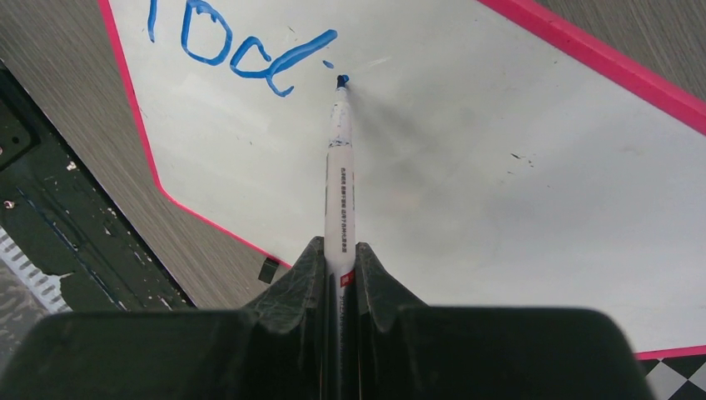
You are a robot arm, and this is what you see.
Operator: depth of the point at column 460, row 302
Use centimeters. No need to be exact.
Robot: About 25 cm from the camera.
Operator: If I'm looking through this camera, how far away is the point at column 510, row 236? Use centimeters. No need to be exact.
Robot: Maybe 18 cm.
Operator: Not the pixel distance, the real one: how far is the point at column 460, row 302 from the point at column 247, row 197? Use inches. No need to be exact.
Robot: I get 7 in.
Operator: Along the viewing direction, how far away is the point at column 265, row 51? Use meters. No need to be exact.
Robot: Depth: 0.15 m.
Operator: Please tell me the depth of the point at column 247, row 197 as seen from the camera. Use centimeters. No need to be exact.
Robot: Estimated at 26 cm.
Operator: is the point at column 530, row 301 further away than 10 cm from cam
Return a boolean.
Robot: True
